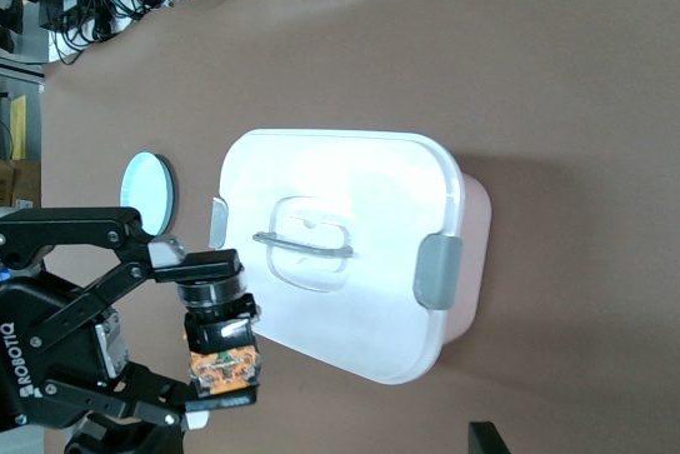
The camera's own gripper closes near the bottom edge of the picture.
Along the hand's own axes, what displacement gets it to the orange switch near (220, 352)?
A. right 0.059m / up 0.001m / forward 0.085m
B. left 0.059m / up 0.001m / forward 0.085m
B. left 0.059m / up 0.001m / forward 0.085m
